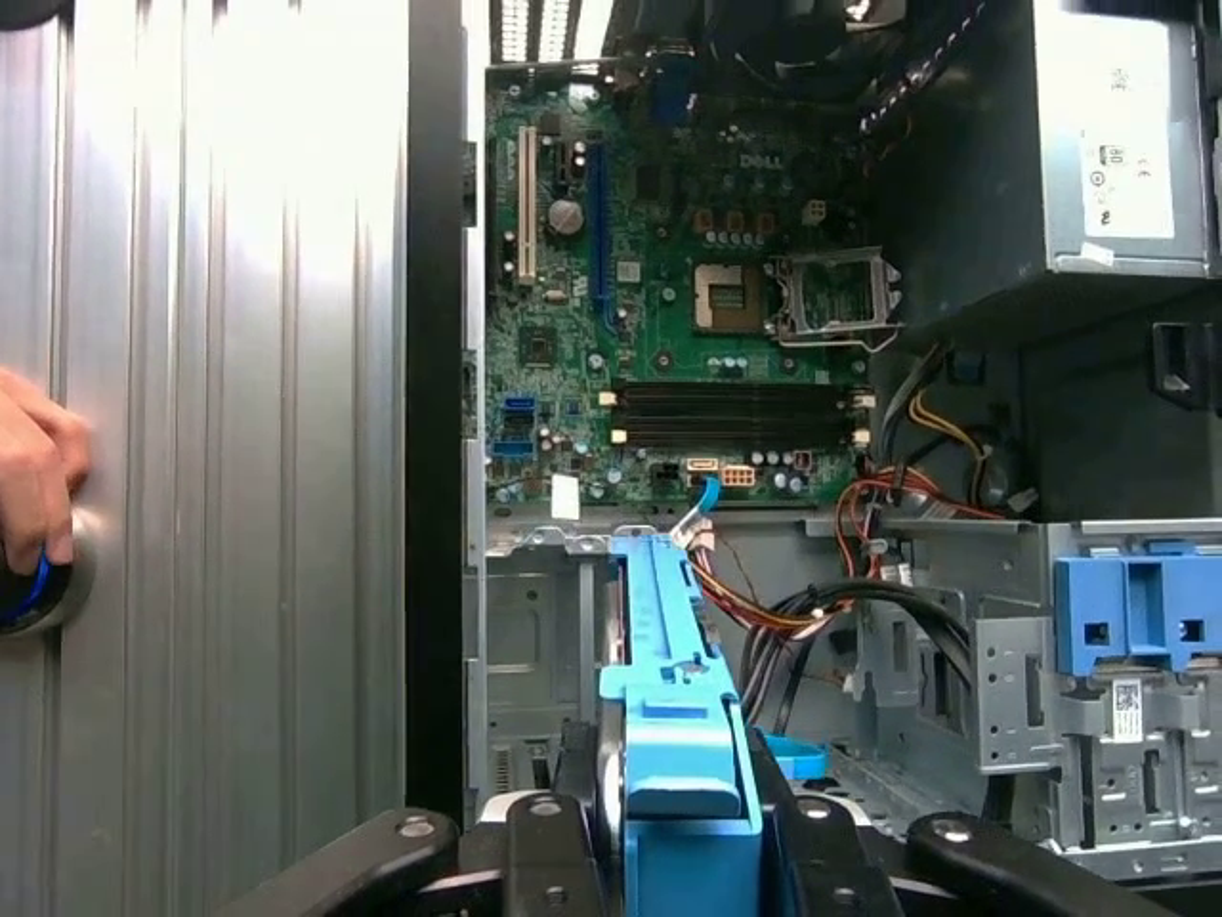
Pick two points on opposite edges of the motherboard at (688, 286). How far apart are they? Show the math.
Actual size ≈ 22.3 cm
Edge pixels: (686, 499), (690, 119)
Apparent size = √((690 − 686)² + (499 − 119)²) = 380 px
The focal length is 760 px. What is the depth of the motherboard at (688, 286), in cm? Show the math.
Depth = focal length × actual size ÷ apparent size = 760 × 22.3 ÷ 380 = 44.6 cm
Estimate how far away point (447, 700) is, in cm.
25.4
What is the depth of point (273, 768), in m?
0.407
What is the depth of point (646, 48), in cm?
40.7
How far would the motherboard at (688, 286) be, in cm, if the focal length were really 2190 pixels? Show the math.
Depth = focal length × actual size ÷ apparent size = 2190 × 22.3 ÷ 380 = 128.5 cm
